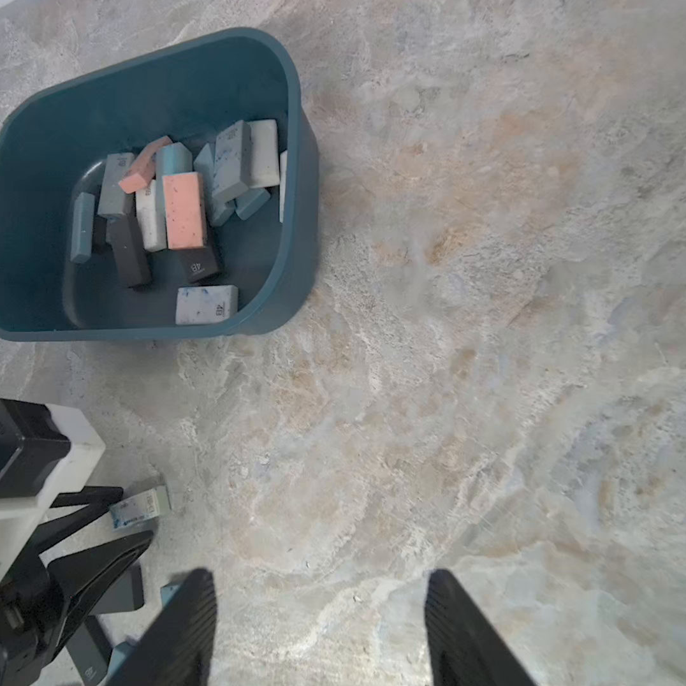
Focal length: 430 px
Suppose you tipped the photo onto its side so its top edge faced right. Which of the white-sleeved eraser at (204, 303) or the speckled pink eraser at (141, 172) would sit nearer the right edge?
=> the speckled pink eraser
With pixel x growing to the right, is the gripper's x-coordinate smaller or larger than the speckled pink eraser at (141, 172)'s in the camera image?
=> larger
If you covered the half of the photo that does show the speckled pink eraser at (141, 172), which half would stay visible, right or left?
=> right
